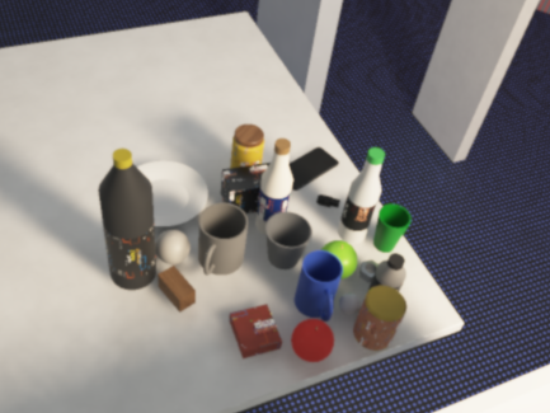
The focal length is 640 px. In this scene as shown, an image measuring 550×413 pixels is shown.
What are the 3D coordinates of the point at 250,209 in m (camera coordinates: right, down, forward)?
(-0.051, 0.006, 1.352)

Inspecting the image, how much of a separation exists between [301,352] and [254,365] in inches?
3.51

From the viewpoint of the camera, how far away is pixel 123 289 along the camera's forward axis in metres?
1.203

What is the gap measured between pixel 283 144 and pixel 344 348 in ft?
1.277

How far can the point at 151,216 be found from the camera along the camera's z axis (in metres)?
1.095

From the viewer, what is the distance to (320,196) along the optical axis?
54.82 inches

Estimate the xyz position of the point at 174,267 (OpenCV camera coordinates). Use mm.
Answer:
(-188, 114, 1198)

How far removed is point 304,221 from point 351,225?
10.7cm

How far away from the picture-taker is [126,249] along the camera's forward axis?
1.110m

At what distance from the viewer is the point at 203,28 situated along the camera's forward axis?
179.0 centimetres

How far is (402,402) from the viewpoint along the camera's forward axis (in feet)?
6.969

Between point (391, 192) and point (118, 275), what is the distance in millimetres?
1783

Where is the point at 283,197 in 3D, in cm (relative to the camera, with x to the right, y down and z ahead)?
(1.7, -1.7, 124.8)

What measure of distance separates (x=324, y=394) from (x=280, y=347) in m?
1.038

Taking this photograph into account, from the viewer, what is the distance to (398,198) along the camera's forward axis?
8.996 feet

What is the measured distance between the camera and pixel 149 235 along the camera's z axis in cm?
111.6

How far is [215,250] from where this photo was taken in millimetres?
1193

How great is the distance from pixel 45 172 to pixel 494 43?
184.7 centimetres
